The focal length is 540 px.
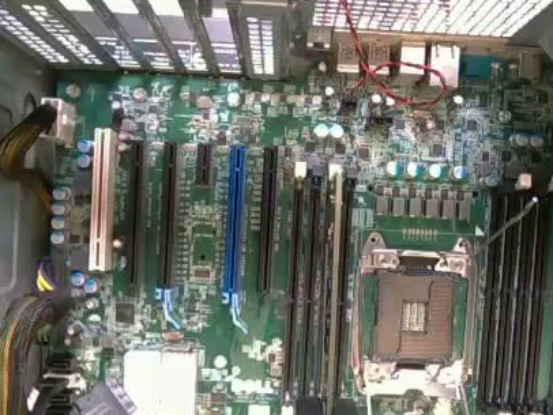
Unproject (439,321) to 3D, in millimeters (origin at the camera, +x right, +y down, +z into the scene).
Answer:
(103, 73, 334)

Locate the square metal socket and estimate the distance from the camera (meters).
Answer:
(413,309), 0.334 meters

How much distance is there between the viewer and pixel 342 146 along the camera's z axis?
0.34 meters

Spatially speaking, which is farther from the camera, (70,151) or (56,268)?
(70,151)

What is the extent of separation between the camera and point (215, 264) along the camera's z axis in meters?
0.34

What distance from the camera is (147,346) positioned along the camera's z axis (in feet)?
1.09

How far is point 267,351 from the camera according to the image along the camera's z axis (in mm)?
333

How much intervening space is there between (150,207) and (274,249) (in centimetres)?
8.2

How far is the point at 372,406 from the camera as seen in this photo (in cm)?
33.0

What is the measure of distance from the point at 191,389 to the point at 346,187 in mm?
159

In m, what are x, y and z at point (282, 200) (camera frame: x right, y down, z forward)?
(0.004, -0.004, 0.338)

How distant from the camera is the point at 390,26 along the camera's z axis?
0.30 meters

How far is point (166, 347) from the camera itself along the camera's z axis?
332mm

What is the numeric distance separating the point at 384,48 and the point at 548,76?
0.358 feet

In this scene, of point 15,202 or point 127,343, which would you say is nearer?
point 15,202

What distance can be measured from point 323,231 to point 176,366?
12.5cm

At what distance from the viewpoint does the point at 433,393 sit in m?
0.33

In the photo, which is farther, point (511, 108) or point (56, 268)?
point (511, 108)
